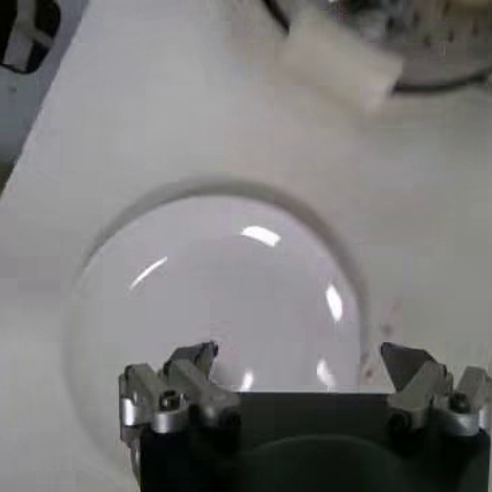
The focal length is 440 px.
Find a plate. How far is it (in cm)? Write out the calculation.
Location: (219, 294)
Edges: (80, 325), (346, 280)
Apparent size = sqrt((346 - 80)^2 + (325 - 280)^2) = 270 px
True size ≈ 28.2 cm
Distance from the camera = focal length * true size / apparent size = 440 * 28.2 / 270 = 46.0 cm
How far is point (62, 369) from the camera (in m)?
0.429
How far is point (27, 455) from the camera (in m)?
0.448
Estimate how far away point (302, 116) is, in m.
0.499
